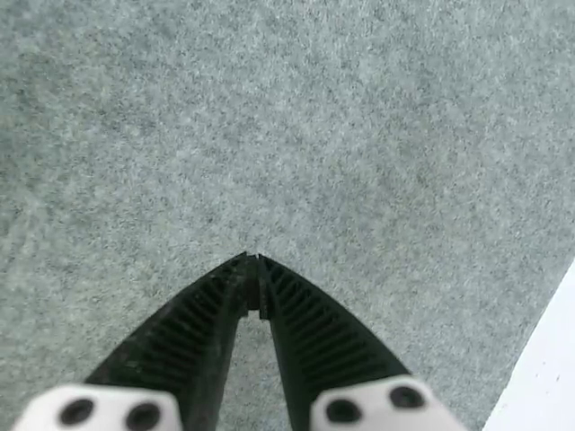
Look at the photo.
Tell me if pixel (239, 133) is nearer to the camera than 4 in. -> No
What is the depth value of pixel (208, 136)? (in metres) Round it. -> 0.21 m
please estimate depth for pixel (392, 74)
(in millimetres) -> 248 mm
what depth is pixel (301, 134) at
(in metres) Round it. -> 0.23 m
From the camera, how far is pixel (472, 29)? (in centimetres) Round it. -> 26 cm
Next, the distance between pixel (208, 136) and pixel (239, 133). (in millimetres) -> 17 mm
